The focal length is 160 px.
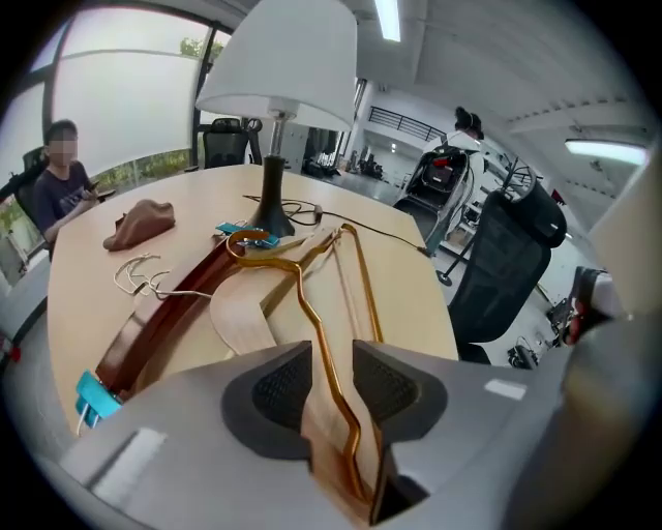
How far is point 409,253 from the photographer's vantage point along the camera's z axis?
14.40 inches

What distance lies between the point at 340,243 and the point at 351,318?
6.57 inches

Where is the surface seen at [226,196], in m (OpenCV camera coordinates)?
(-0.289, -0.189, 0.365)

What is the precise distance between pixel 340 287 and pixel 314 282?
0.037 meters

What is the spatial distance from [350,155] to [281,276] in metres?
5.207

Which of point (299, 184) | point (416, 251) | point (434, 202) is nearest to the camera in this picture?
point (416, 251)

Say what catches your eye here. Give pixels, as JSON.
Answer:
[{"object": "pale wooden hanger", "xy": [239, 317]}, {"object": "gold wire hanger", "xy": [324, 346]}]

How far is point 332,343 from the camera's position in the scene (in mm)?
153

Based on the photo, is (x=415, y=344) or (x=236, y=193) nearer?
(x=415, y=344)

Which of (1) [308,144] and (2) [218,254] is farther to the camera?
(1) [308,144]

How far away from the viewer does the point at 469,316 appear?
0.391 meters

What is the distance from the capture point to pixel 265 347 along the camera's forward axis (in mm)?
108

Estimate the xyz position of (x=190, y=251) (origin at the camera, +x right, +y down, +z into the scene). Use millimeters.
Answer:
(-211, -20, 189)

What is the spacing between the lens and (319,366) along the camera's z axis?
130 millimetres

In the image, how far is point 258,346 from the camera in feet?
0.351

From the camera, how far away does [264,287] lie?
15.3cm

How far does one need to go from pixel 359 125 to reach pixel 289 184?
525.5 centimetres

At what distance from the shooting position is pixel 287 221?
0.928 ft
